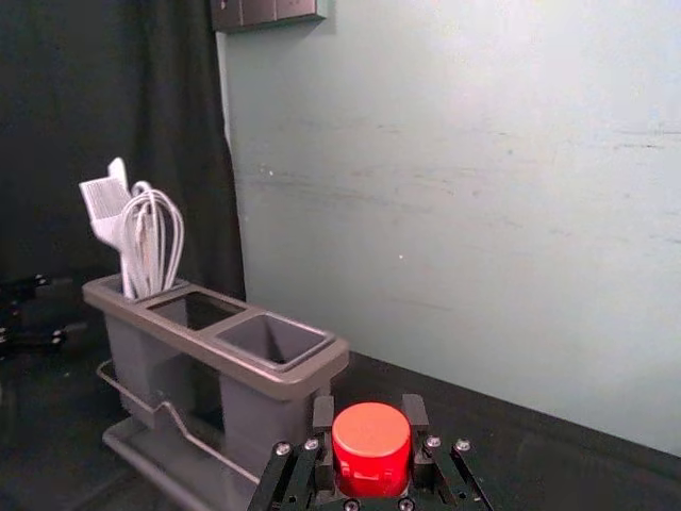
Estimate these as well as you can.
I want the depth gap: how far behind the point at (563,219) is the point at (332,94)? -> 14.9 centimetres.
Does the point at (300,409) lie beyond 18 centimetres of the camera? Write 1 for yes and 0 for no. -> 1
Compared with the point at (93,136), is the point at (27,446) farther from the camera? Write 1 for yes and 0 for no. -> 0
Depth estimate for the point at (286,106), please. -> 85.7 centimetres.
What's the camera depth reading for the point at (552,365)? -> 71.9 centimetres.
Roughly how far is the point at (286,106) from the point at (552,365) in the actual scene? -> 70.1 centimetres.
